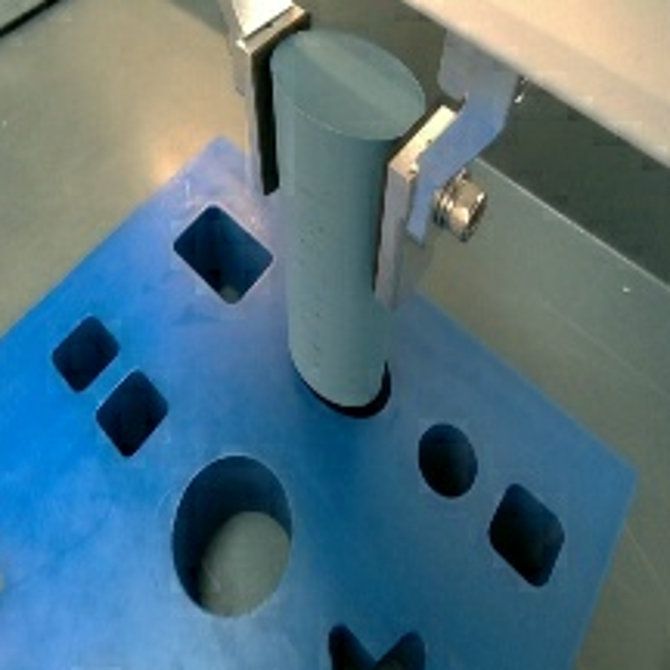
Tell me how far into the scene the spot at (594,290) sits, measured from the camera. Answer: The depth is 0.291 meters.
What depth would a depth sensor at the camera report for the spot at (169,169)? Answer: Estimated at 0.322 meters.
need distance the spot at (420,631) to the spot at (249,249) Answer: The distance is about 0.150 meters.
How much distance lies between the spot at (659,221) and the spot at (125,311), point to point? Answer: That's roughly 0.289 meters.
